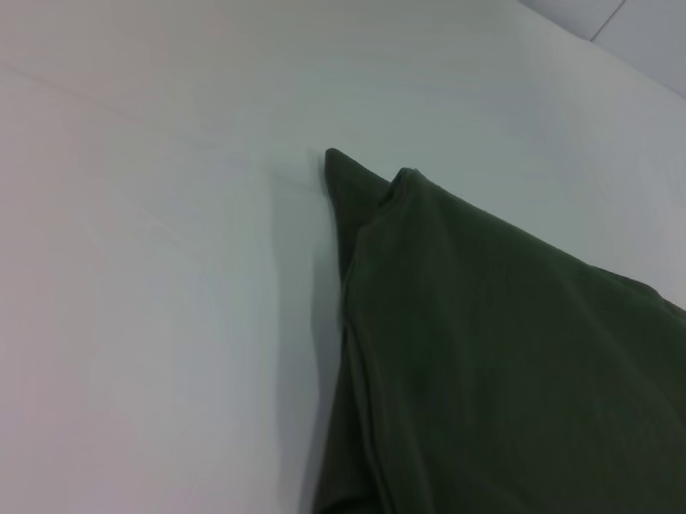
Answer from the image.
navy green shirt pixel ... 504,354
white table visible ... Yes.
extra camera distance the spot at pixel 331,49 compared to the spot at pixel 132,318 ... 22.6 centimetres.
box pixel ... Not in view.
